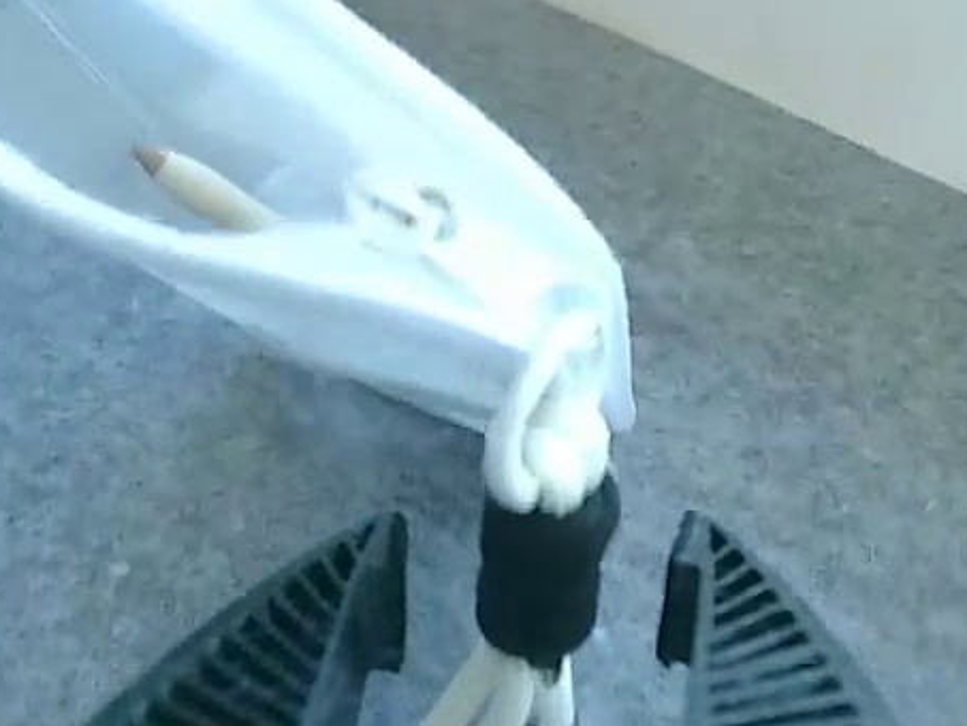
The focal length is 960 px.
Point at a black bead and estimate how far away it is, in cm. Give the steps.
Location: (545, 571)
Endpoints: (480, 565), (601, 573)
Size in pixels = sqrt((601 - 480)^2 + (573 - 565)^2) = 121 px
True size: about 1.6 cm
Depth = focal length * true size / size in pixels = 960 * 1.6 / 121 = 12.7 cm
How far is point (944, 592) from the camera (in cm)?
26.4
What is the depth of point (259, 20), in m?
0.12
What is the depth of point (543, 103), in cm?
47.4
